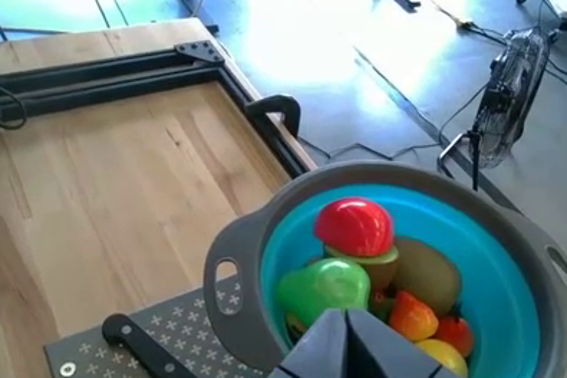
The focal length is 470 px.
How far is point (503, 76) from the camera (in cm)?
177.1
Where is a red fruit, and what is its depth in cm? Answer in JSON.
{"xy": [352, 229], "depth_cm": 30.6}
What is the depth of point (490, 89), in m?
1.770
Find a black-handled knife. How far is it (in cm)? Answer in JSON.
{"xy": [122, 332], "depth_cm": 30.2}
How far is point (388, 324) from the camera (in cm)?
32.0
